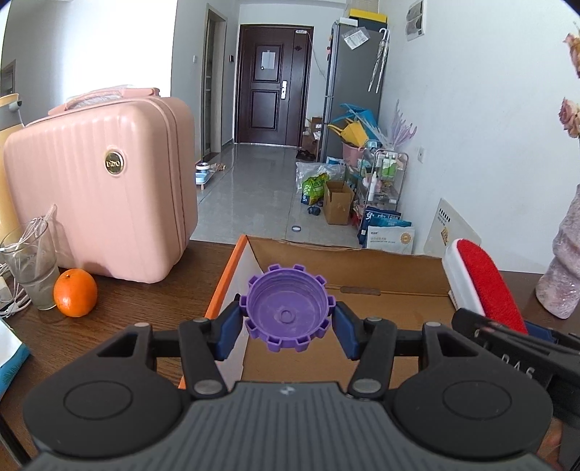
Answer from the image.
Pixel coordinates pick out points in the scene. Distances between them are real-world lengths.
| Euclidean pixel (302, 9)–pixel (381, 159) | 341 cm |
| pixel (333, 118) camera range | 248 cm |
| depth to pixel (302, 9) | 307 cm |
